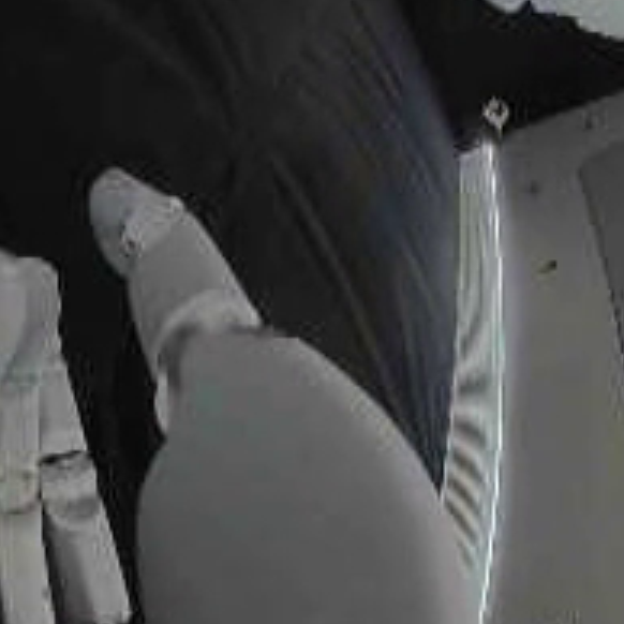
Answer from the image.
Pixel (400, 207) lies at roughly 187 cm from the camera.
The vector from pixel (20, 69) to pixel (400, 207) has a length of 156 cm.
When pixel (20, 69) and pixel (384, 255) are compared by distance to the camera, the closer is pixel (20, 69).
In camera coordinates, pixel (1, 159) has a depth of 50 cm.
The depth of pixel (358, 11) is 189 cm.
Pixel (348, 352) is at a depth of 133 cm.
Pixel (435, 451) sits 195 cm from the camera.
